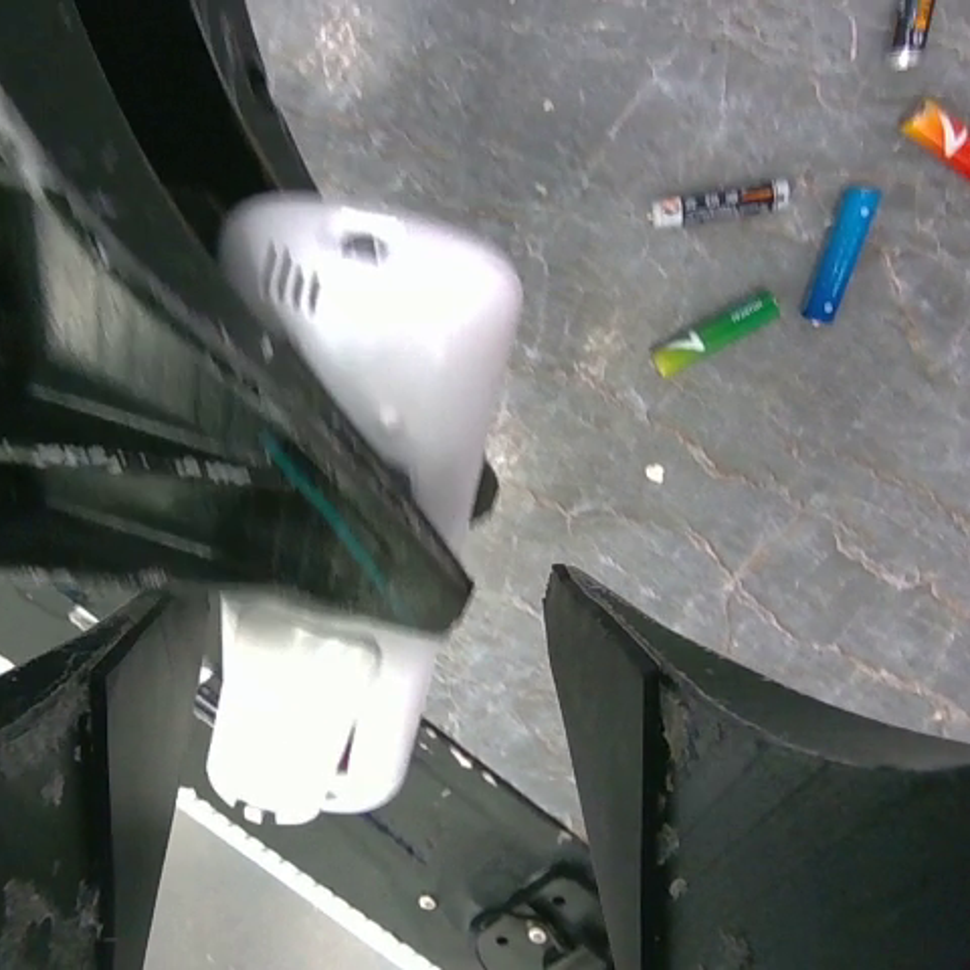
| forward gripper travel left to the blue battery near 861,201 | 0.14 meters |
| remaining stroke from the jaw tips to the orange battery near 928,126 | 0.15 meters |
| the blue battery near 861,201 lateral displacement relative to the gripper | 0.16 meters right |
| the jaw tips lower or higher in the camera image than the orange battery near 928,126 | lower |
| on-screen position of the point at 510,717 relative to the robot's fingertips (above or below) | below |
